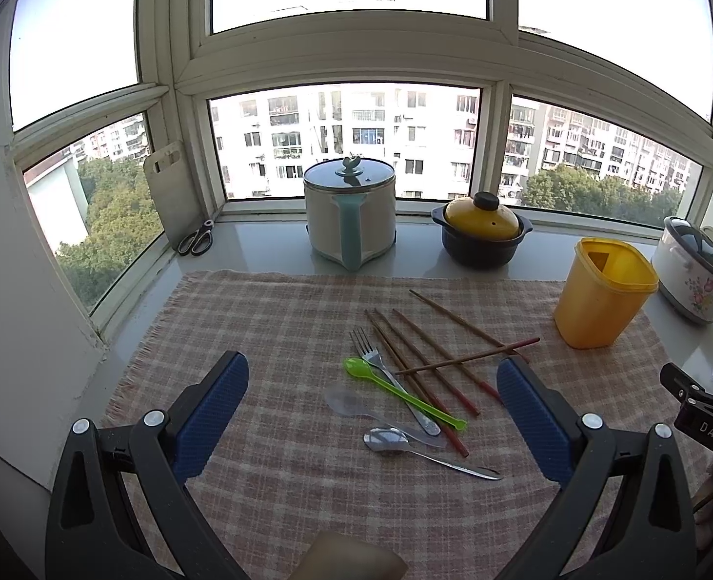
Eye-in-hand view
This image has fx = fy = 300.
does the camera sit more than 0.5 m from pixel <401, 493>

nope

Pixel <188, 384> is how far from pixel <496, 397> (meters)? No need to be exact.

0.41

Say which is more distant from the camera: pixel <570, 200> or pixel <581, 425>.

pixel <570, 200>

